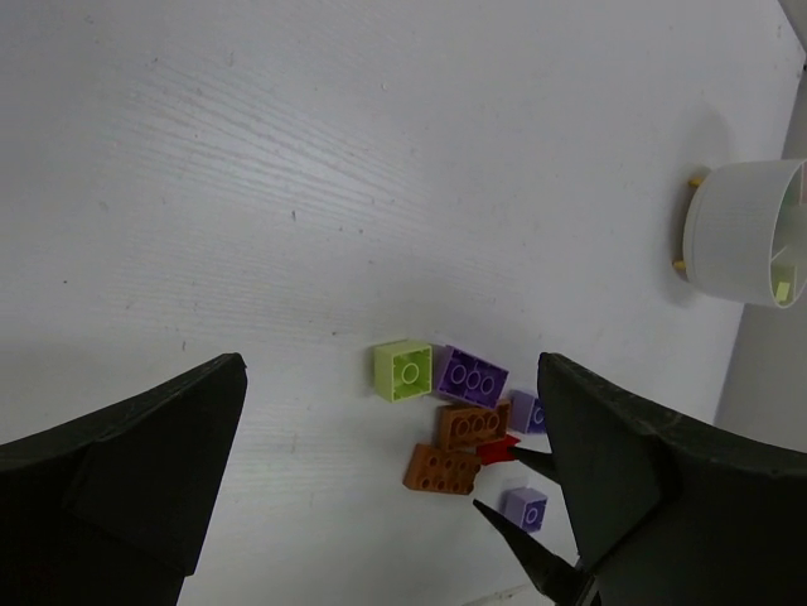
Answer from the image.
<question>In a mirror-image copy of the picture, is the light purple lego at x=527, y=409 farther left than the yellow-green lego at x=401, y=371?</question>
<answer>yes</answer>
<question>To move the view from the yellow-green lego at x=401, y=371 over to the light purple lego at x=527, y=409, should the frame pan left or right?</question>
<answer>right</answer>
